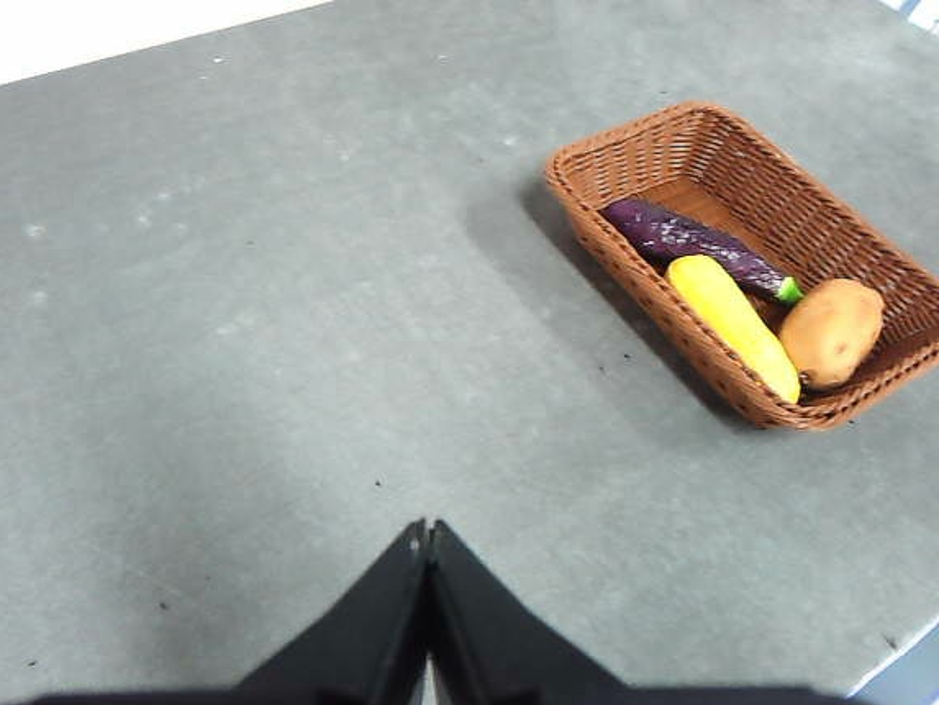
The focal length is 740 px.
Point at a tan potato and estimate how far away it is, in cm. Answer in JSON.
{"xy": [833, 328], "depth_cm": 50.6}
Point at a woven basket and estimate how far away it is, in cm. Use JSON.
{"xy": [636, 156], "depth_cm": 62.6}
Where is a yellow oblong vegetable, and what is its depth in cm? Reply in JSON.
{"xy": [730, 320], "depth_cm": 50.9}
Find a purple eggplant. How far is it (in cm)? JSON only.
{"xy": [685, 245], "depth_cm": 57.0}
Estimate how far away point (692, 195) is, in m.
0.66
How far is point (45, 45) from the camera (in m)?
0.68
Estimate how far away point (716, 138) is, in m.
0.64
